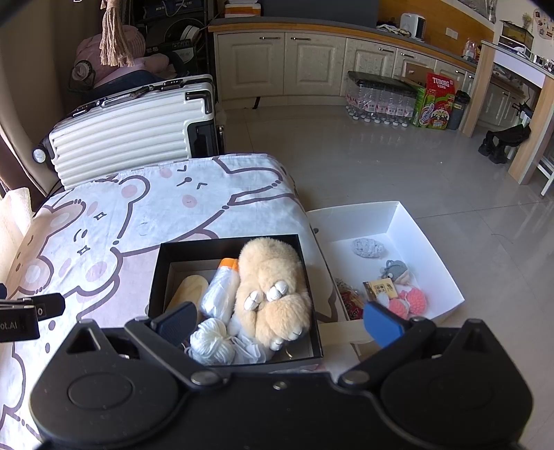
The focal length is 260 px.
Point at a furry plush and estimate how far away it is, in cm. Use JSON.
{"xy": [274, 303], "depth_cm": 28.1}
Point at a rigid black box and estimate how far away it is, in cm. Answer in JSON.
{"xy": [179, 260], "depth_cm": 36.7}
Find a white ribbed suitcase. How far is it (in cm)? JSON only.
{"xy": [158, 122], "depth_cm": 51.6}
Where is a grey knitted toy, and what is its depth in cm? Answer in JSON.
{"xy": [366, 247], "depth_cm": 62.1}
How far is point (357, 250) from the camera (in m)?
0.62
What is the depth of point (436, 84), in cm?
110.8
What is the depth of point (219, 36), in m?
0.97
